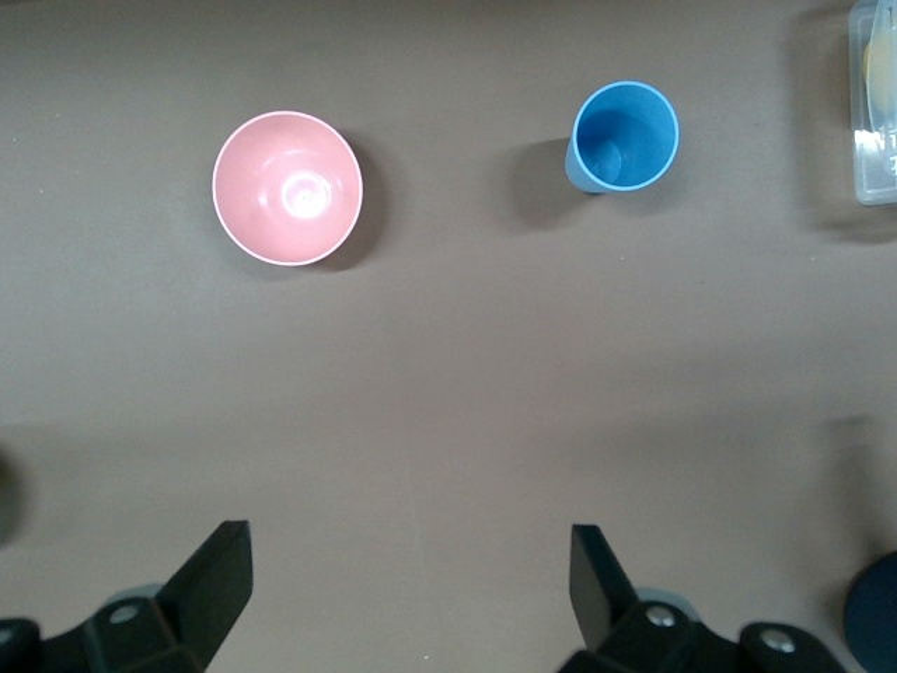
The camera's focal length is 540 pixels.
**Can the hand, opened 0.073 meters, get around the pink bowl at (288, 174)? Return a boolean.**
false

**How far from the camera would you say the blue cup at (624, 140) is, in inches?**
19.7

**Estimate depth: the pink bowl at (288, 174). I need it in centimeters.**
52.0

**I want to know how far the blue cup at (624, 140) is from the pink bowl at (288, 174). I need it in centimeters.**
31.9

